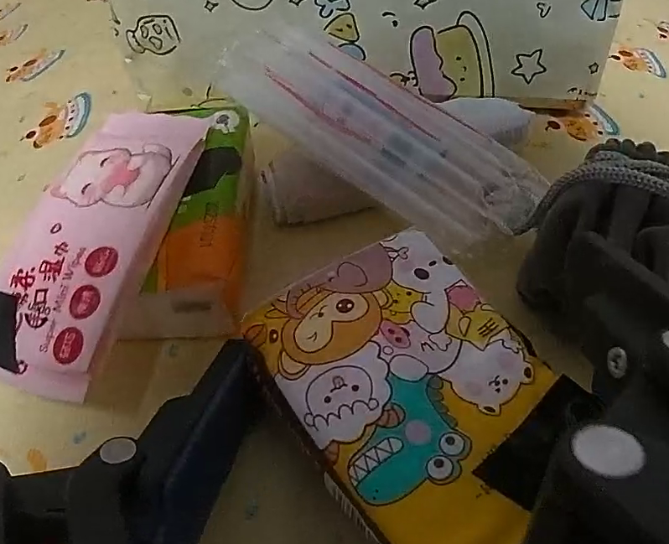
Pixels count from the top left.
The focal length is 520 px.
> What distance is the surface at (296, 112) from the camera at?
around 14.1 cm
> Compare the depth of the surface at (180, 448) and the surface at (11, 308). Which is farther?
the surface at (11, 308)
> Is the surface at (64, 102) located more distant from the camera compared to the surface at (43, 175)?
yep
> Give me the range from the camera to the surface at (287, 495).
around 10.8 cm
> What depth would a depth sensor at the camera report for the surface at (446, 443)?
around 8.9 cm
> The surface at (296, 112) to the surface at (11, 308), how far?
around 9.3 cm
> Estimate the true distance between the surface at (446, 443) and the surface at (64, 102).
around 23.2 cm
